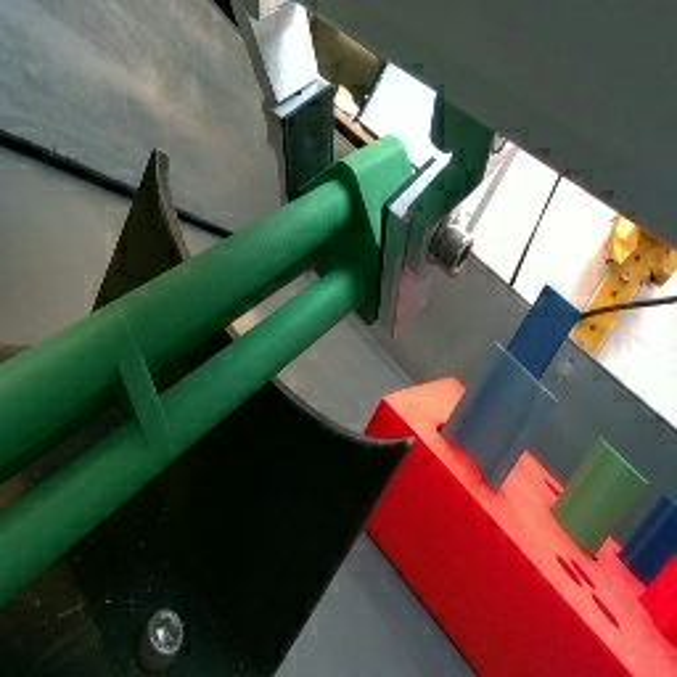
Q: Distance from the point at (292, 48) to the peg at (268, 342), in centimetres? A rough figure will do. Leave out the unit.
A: 7
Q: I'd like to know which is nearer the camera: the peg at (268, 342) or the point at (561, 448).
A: peg at (268, 342)
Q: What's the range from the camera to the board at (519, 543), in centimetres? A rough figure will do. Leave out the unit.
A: 19
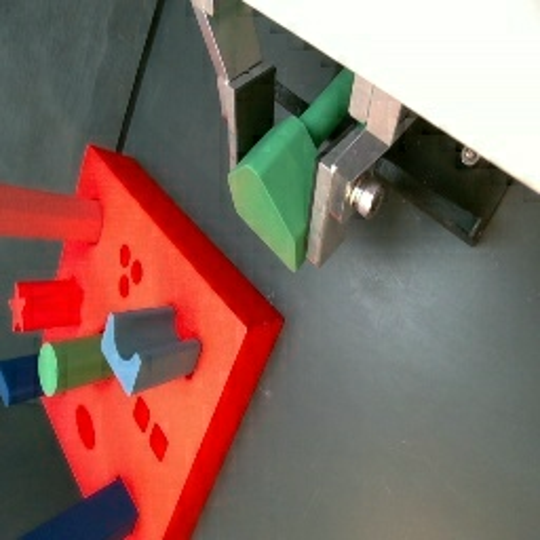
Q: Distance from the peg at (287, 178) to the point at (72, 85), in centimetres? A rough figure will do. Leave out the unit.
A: 32
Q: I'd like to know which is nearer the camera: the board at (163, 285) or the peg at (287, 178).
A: peg
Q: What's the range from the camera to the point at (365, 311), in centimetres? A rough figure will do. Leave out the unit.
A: 22
